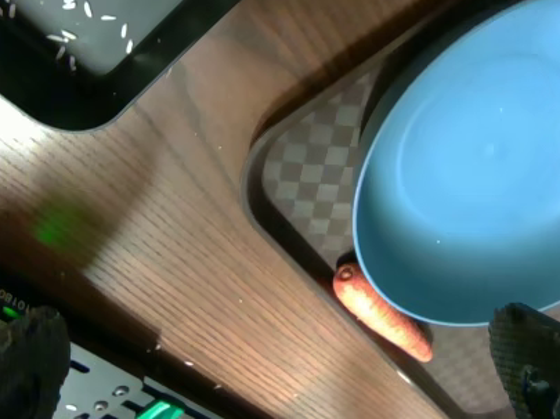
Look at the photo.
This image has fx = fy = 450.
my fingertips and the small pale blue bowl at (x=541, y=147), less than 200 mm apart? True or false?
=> false
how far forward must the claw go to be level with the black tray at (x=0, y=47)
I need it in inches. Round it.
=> 5
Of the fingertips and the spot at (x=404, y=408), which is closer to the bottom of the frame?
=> the spot at (x=404, y=408)
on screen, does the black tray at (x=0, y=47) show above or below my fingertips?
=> above
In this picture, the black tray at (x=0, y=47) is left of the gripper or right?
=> left
